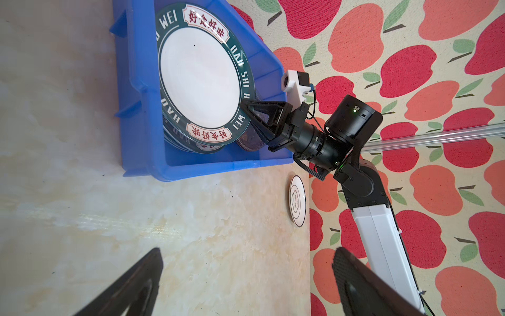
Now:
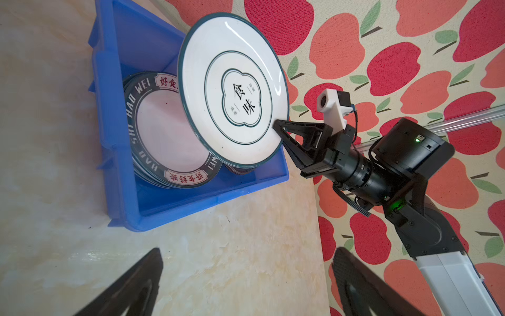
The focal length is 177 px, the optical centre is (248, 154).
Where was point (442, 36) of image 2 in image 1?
[459, 45]
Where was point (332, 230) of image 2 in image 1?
[321, 222]
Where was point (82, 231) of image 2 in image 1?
[96, 177]
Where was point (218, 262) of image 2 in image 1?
[219, 232]
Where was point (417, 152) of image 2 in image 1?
moved
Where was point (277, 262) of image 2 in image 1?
[270, 243]
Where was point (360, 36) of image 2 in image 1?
[382, 32]
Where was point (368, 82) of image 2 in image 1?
[380, 82]
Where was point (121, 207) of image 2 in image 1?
[148, 152]
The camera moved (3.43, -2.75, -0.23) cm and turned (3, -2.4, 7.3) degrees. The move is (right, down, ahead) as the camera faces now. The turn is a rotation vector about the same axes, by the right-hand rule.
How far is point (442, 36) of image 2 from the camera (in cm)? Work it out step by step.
Same point in image 1: (459, 45)
Lens distortion: small, but non-square pixels can throw off triangulation
Depth ≈ 46.1 cm
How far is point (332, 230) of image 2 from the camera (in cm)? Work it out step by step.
Same point in image 1: (321, 222)
Lens distortion: small, but non-square pixels can throw off triangulation
Depth ≈ 82.8 cm
